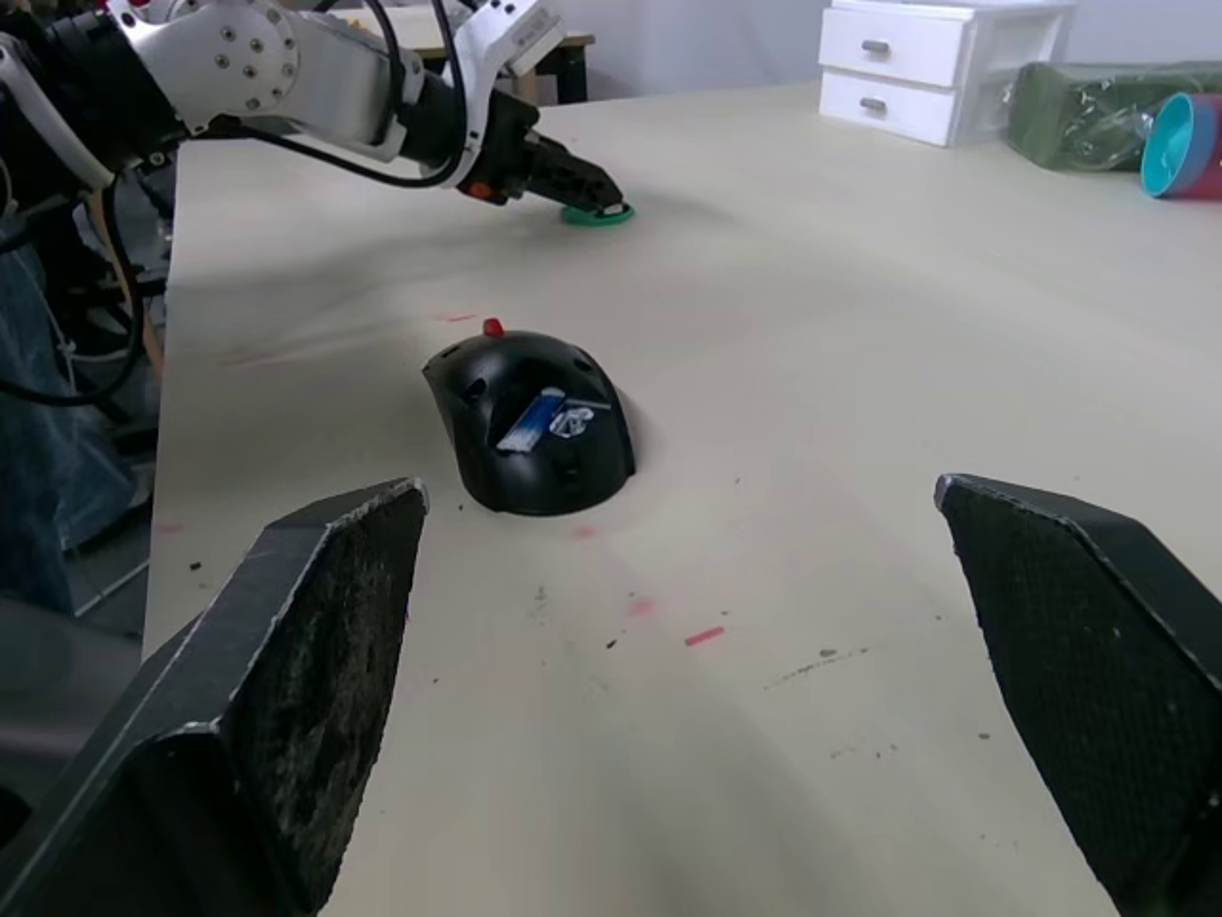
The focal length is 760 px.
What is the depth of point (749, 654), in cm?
19.8
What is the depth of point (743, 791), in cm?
16.5
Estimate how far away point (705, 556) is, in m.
0.23
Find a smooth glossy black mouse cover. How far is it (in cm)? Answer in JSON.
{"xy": [531, 415], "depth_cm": 24.9}
